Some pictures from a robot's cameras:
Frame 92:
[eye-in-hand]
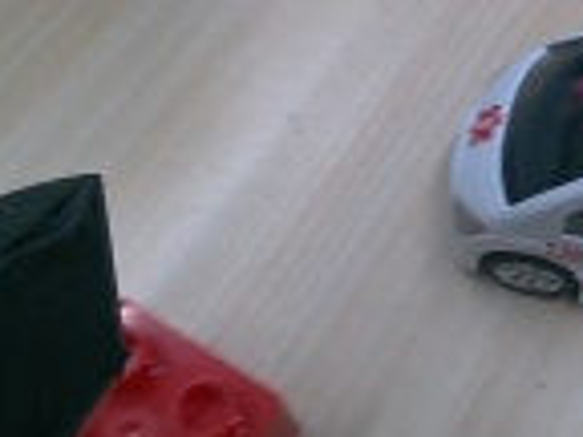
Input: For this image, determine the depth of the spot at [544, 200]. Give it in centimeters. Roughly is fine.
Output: 13cm.
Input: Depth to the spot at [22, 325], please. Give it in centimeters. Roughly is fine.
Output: 8cm.
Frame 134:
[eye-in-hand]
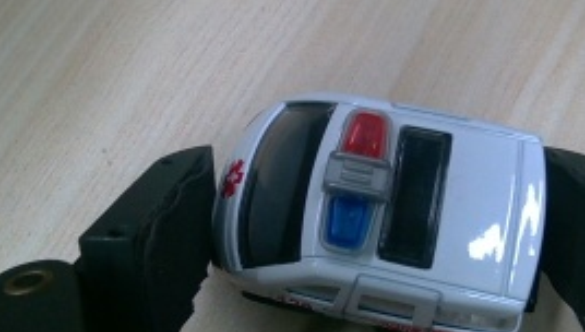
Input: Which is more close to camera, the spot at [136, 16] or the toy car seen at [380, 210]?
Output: The toy car seen at [380, 210].
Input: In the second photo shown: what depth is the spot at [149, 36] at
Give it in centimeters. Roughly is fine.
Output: 13cm.
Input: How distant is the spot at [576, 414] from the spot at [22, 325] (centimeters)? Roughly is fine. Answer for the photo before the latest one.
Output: 10cm.
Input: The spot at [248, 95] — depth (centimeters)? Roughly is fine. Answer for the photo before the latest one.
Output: 18cm.
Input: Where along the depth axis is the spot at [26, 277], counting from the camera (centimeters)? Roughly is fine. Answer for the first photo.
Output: 8cm.
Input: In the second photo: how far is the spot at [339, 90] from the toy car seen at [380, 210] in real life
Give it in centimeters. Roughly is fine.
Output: 6cm.
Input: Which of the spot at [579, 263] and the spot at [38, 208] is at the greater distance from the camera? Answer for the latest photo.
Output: The spot at [38, 208].
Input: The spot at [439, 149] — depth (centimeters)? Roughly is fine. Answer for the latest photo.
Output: 7cm.
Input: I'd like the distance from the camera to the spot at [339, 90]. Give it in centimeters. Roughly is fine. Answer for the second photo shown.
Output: 12cm.
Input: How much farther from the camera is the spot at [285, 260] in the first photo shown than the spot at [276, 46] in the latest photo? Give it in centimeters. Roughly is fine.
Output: 4cm.
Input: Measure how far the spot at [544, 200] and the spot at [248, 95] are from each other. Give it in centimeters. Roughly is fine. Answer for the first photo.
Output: 7cm.
